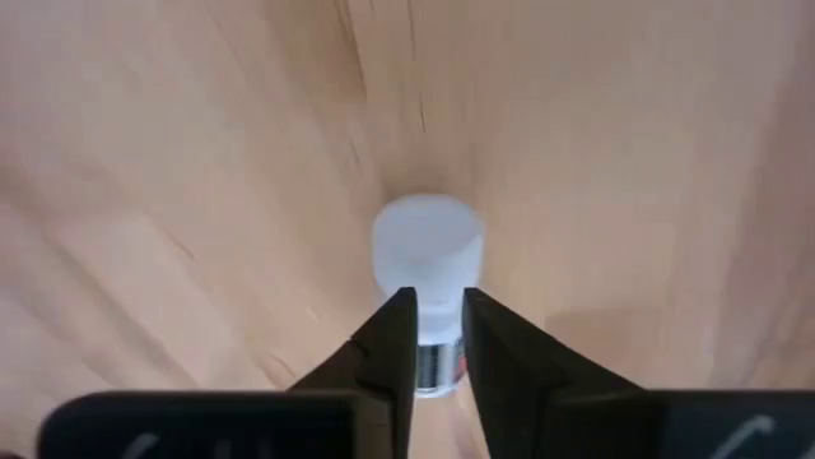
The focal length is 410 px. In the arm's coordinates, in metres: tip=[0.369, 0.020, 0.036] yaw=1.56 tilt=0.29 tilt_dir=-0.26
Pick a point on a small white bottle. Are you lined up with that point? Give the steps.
Small white bottle: pixel (428, 227)
Spot straight below the gripper: (442, 290)
Error right in the picture ≈ -0.005 m
Error up in the picture ≈ 0.009 m
Picture right, in the arm's axes = (cos(yaw), sin(yaw)) = (cos(1.56), sin(1.56)) = (0.011, 1.000)
Picture up, in the arm's axes = (-sin(yaw), cos(yaw)) = (-1.000, 0.011)
Move = error right × picture right + error up × picture up = -0.005 × (0.011, 1.000) + 0.009 × (-1.000, 0.011) = (-0.009, -0.005) m
New position = tip + move = (0.369, 0.020) + (-0.009, -0.005) = (0.360, 0.015) m
Length of the move = √((-0.009)² + (-0.005)²) = 0.010 m
Lined up (within 0.02 m)? 0.010 < 0.02, so yes
